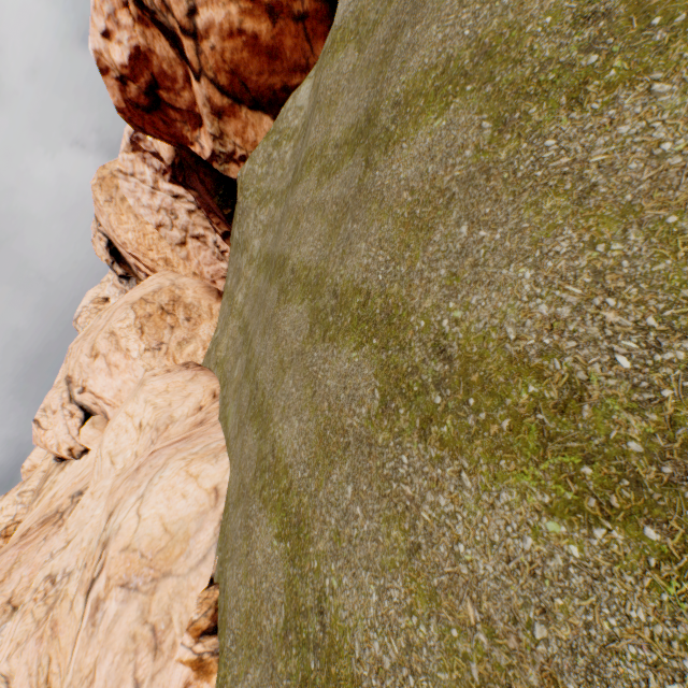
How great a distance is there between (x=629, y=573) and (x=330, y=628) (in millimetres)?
2884

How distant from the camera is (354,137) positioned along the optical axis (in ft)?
23.4

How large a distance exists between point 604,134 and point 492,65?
6.34ft

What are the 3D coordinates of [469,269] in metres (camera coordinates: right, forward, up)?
(1.21, 3.33, 0.72)

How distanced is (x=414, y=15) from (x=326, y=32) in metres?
13.2

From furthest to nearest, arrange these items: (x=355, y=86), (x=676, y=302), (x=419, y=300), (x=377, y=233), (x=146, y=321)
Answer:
(x=146, y=321) > (x=355, y=86) > (x=377, y=233) > (x=419, y=300) > (x=676, y=302)

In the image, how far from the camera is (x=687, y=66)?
226cm

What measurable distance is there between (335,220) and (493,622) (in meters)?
6.55

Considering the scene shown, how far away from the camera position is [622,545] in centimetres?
190

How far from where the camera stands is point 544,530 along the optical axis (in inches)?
86.6

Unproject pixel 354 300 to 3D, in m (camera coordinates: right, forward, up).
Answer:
(0.15, 5.22, 0.66)

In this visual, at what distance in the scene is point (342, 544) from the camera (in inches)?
148

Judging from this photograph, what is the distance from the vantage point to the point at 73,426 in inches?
1174

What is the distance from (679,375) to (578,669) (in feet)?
5.60

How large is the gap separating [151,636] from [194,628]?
252cm

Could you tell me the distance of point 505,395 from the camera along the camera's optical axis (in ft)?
8.59

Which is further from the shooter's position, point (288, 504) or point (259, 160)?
point (259, 160)

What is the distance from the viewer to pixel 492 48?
3826mm

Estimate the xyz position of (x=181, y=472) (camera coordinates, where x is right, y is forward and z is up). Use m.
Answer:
(-5.24, 11.07, -4.13)

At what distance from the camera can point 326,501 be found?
427 centimetres

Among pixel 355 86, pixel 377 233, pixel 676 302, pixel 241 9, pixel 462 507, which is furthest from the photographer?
pixel 241 9

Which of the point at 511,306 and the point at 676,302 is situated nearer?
the point at 676,302

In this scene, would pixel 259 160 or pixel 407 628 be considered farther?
pixel 259 160
